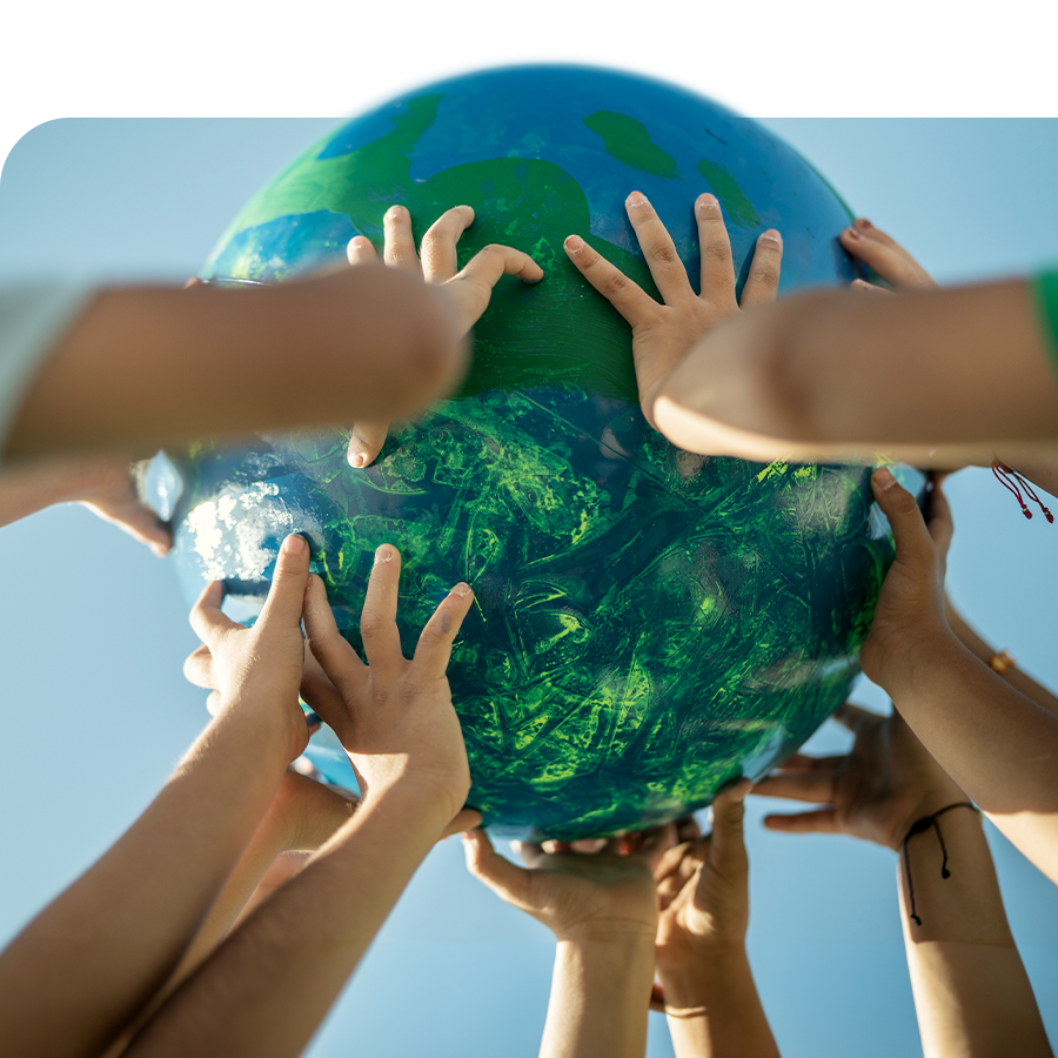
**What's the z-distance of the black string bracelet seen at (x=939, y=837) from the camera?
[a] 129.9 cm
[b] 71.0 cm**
b

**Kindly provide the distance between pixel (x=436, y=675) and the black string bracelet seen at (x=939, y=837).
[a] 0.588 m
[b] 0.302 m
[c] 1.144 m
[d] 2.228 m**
b

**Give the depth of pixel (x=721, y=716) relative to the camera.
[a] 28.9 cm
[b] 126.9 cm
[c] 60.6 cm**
c

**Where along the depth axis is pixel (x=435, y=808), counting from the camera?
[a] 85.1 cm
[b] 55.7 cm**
b

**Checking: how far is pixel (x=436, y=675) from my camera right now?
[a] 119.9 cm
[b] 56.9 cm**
b

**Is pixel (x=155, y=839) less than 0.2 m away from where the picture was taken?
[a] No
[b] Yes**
a

